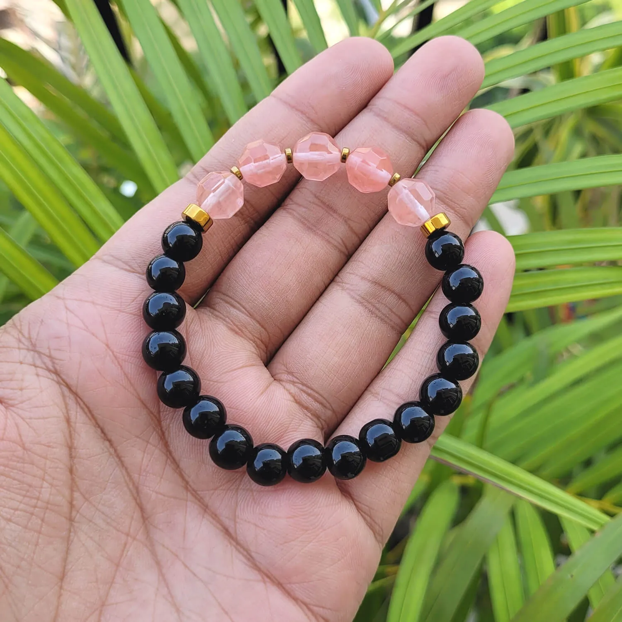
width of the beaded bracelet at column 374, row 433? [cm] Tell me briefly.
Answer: 6.8 centimeters wide.
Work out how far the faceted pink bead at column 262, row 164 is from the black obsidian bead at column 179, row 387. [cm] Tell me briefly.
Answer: Looks like 5.0 centimeters.
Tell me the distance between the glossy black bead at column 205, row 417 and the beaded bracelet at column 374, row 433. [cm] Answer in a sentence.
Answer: That's roughly 3.2 centimeters.
